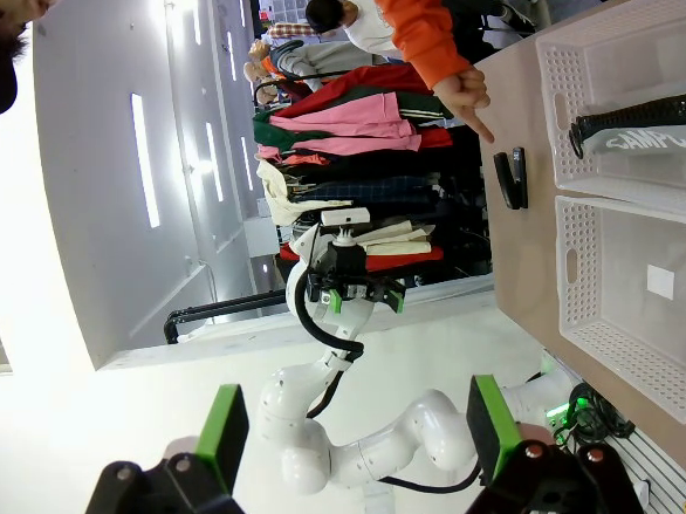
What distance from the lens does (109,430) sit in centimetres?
205.9

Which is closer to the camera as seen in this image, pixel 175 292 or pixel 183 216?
pixel 175 292

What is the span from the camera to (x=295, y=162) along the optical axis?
6.254ft

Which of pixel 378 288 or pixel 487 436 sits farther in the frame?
pixel 378 288

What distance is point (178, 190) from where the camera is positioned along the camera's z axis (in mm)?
3813

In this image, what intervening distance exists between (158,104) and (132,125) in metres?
0.69

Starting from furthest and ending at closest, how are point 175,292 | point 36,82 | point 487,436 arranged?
point 175,292
point 36,82
point 487,436

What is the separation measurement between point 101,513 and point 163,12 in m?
4.89

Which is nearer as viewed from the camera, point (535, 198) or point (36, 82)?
point (535, 198)

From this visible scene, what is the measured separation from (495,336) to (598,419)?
51.98 inches

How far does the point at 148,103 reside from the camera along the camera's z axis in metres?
3.28

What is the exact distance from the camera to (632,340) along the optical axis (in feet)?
1.61

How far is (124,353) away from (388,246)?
1607 millimetres

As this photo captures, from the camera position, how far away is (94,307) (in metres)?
2.11

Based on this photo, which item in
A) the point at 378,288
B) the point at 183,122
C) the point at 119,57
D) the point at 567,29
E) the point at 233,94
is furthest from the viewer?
the point at 233,94

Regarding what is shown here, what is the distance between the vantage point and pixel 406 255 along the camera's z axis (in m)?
2.15

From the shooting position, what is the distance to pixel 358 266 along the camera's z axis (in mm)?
682

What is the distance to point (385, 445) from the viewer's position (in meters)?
0.92

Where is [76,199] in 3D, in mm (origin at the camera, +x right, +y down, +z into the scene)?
(-1520, -333, 2083)

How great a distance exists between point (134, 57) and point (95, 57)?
746 mm

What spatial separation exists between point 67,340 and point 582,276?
2333 mm

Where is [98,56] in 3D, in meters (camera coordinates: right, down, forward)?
(-1.714, -1.406, 2.403)

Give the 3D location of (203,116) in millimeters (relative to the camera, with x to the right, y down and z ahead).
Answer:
(-1758, -1764, 4946)
